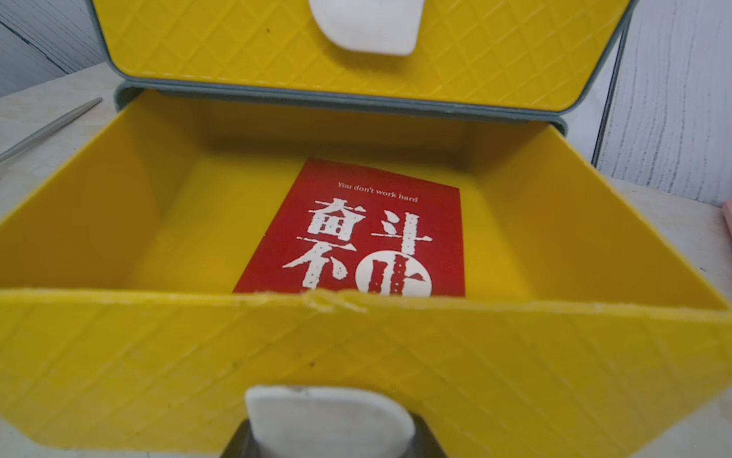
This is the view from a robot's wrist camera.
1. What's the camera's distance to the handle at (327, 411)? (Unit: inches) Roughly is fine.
About 3 inches
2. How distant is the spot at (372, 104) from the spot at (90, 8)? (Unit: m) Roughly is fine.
About 0.10 meters
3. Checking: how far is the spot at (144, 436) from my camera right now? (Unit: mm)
About 96 millimeters
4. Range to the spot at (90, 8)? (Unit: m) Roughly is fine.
About 0.11 meters
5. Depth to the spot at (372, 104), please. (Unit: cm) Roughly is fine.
About 14 centimeters
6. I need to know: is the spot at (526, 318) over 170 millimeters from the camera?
No
